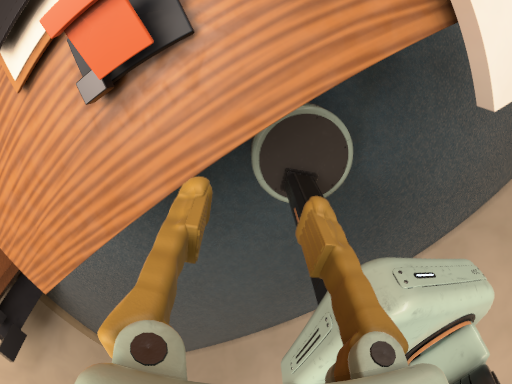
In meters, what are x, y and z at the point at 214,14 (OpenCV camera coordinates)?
(-0.050, -0.213, 0.235)

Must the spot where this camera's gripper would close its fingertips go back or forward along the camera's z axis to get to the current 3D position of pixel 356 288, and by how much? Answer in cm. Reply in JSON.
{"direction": "back", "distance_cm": 5.4}

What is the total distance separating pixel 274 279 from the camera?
154.1cm

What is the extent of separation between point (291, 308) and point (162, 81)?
5.974ft

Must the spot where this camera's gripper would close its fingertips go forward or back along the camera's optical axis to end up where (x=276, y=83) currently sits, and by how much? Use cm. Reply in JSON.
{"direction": "forward", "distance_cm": 14.4}

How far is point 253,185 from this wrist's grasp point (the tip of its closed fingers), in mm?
1079

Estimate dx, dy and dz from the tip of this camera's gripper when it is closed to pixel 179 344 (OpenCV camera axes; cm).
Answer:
(-1.9, 2.6, -8.6)

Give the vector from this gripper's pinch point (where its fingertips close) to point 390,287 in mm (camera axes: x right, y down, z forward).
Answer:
(120, 74, 47)

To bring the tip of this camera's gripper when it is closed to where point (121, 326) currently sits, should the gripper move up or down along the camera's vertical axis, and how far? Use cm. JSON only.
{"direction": "down", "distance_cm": 2.5}

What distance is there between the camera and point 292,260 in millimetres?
1464

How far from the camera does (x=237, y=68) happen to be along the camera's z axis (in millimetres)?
269

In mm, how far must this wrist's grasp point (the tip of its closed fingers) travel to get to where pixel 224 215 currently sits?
1173

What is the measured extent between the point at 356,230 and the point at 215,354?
1.69 m

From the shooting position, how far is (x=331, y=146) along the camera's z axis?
920 millimetres

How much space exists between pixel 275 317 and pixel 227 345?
59.4cm

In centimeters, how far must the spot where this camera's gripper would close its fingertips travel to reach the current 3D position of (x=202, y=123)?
20.4

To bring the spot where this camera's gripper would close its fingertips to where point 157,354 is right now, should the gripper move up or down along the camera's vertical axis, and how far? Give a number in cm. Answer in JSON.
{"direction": "down", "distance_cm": 2.7}

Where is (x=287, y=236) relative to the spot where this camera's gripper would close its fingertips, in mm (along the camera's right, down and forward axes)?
(181, 245, 1237)

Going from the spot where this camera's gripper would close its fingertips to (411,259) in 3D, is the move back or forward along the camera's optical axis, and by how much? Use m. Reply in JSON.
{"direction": "forward", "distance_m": 0.080}

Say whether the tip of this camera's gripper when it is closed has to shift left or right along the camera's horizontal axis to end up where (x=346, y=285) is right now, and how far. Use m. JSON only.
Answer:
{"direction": "right", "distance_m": 0.035}
